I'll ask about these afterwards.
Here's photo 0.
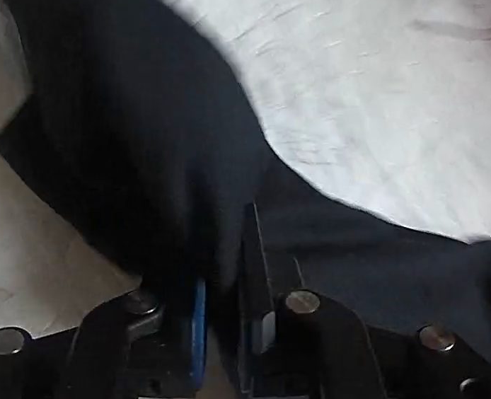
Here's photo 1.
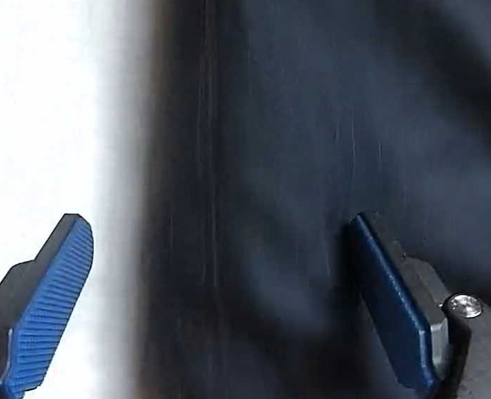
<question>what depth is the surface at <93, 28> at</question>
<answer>6.3 inches.</answer>
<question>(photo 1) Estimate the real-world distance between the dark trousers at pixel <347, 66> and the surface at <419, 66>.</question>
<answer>1.4 inches.</answer>
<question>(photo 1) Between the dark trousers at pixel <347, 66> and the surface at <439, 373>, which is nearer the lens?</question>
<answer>The surface at <439, 373>.</answer>
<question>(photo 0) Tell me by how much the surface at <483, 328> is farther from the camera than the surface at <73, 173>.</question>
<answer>2.4 inches.</answer>
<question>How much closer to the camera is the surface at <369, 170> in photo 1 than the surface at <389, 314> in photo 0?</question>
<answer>0.9 inches.</answer>
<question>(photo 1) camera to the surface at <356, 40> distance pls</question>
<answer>5.7 inches.</answer>
